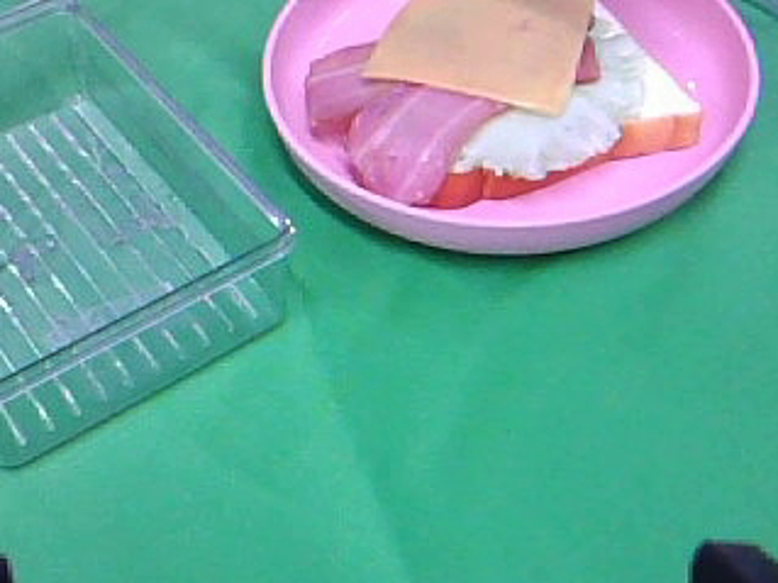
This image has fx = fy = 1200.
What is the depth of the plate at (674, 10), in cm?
50.4
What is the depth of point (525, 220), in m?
0.459
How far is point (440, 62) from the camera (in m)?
0.511
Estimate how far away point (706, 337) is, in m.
0.453
